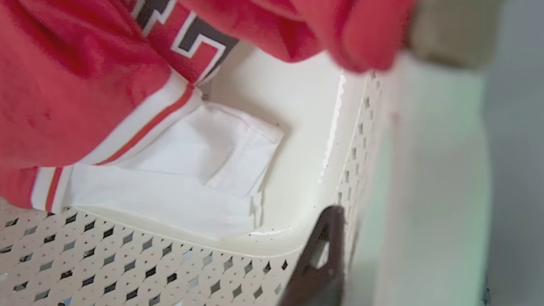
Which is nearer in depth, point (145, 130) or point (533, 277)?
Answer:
point (145, 130)
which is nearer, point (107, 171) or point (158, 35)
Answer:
point (158, 35)
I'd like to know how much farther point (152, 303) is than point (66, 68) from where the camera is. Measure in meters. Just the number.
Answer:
0.07
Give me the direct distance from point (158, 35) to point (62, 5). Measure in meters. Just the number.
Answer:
0.04
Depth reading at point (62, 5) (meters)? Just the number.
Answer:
0.17
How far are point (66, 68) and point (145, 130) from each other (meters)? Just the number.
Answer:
0.04
